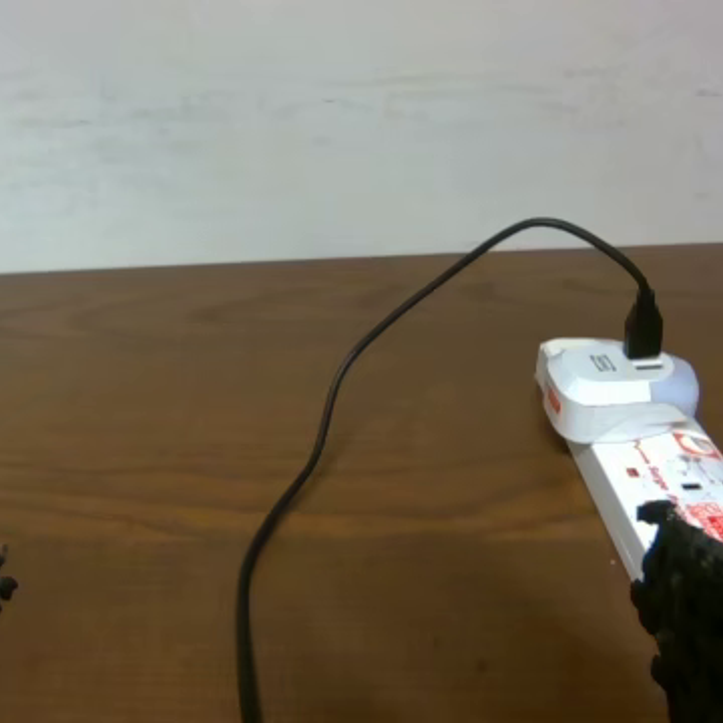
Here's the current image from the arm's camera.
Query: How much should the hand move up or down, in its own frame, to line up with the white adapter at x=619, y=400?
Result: Go 81 mm down.
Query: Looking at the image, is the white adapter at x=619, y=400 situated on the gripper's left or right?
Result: My answer: right.
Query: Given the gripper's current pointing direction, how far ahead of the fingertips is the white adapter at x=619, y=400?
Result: Something like 212 mm.
